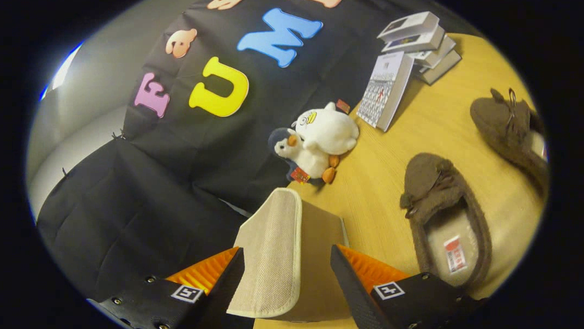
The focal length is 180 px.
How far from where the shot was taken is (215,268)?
9.4 centimetres

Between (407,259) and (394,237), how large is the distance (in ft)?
0.18

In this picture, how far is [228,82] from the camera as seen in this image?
0.73m

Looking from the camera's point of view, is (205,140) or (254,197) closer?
(205,140)

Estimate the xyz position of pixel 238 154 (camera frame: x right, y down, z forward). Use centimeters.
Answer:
(-28.0, -6.2, 90.6)

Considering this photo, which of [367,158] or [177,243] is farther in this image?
[177,243]

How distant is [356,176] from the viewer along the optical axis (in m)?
0.42

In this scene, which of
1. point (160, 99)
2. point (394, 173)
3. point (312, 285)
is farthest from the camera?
point (160, 99)

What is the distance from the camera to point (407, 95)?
0.35 m

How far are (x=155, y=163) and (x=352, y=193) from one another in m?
1.11

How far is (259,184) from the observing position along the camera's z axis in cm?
98.6

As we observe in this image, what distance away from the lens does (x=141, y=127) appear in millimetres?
835

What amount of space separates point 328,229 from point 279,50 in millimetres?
799

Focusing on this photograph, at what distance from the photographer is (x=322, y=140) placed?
19.26 inches

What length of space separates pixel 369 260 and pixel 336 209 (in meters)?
0.32

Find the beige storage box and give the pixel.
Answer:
(287, 248)

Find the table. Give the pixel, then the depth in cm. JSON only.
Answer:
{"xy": [386, 155], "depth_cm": 35.3}

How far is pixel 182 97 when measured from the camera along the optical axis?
76.9 cm

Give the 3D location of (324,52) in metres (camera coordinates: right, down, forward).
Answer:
(0.142, -0.559, 0.621)
